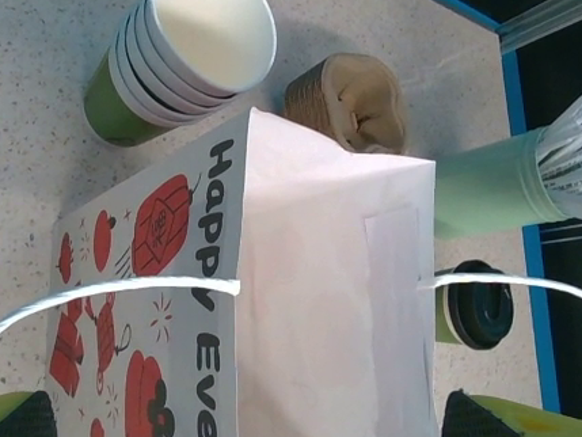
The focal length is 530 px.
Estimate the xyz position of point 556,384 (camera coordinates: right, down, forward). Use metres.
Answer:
(0.401, 0.252, 0.831)

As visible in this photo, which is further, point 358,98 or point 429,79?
point 429,79

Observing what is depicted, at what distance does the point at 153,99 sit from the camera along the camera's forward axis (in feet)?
1.087

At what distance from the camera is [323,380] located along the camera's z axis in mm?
307

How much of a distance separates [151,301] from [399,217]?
0.420ft

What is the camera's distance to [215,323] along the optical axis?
0.623ft

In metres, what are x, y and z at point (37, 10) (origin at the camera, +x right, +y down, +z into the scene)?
(-0.210, -0.173, 0.419)

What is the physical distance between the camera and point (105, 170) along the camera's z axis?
432mm

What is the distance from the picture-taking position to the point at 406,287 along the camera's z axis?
0.269m

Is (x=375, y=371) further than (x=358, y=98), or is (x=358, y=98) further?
(x=358, y=98)

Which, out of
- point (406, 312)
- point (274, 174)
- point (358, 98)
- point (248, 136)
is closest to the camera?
point (248, 136)

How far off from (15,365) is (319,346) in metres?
0.223

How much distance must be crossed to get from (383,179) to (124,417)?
17.4 cm

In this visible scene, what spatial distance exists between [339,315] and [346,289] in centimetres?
1.6

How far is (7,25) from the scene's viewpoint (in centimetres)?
40.1

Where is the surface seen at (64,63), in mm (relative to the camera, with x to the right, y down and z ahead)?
(-189, -130, 426)

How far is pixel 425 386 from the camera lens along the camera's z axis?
254 mm

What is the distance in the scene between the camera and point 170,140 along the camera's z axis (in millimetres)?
477

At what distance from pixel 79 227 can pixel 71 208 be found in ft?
0.223

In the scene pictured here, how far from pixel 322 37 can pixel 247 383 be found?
43.2cm

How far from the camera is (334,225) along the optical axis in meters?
0.292

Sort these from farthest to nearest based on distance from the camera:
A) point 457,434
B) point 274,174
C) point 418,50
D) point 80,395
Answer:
point 418,50
point 80,395
point 274,174
point 457,434

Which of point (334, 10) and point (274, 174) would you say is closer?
point (274, 174)
